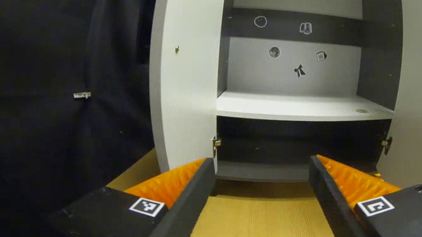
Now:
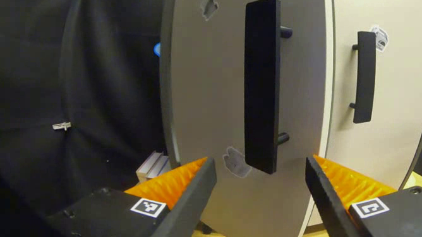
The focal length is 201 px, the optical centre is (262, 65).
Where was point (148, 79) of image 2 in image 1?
hidden
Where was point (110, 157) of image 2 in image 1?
[124, 128]
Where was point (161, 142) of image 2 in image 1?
hidden
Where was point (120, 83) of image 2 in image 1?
[144, 58]
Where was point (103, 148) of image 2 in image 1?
[119, 120]
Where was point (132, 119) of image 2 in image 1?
hidden
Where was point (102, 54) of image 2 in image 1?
[129, 31]
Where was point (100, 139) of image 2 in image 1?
[118, 111]
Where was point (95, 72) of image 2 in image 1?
[120, 47]
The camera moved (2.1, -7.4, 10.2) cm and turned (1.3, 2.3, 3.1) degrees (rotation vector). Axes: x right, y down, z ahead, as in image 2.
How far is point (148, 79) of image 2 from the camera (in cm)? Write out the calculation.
In image 1: hidden, so can't triangulate
Estimated depth ≈ 73.0 cm
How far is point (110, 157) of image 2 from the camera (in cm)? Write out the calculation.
In image 1: (124, 128)
Lens distortion: too large to triangulate
Estimated depth ≈ 65.1 cm
